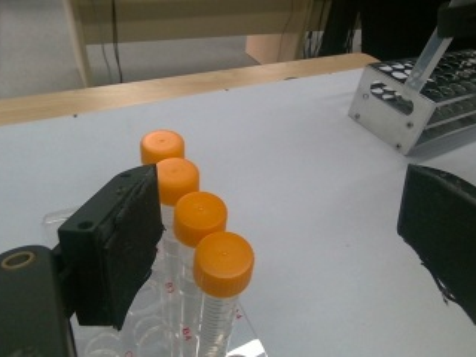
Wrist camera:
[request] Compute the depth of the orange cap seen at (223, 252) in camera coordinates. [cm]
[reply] 11.1 cm
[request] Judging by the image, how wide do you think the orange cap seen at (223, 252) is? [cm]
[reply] 1.9 cm
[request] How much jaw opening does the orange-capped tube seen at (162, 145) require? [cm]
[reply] 2.0 cm
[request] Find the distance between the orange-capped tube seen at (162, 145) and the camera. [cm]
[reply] 15.3 cm
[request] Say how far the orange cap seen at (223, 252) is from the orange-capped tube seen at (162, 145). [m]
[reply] 0.066 m
